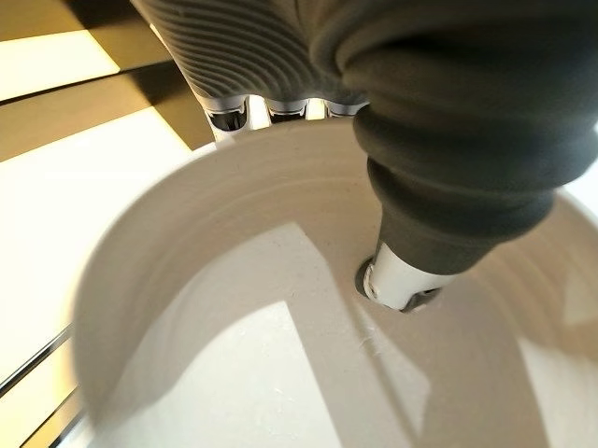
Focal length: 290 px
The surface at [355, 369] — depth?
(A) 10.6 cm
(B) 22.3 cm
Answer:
(A)
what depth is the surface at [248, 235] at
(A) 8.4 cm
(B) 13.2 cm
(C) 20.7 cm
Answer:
(B)
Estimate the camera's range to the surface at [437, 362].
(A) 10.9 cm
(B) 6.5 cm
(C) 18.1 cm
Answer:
(A)
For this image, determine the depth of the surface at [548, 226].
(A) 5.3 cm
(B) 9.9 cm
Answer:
(B)
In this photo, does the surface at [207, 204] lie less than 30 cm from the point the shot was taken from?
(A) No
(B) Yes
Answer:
(B)
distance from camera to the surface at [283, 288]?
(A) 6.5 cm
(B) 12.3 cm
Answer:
(B)
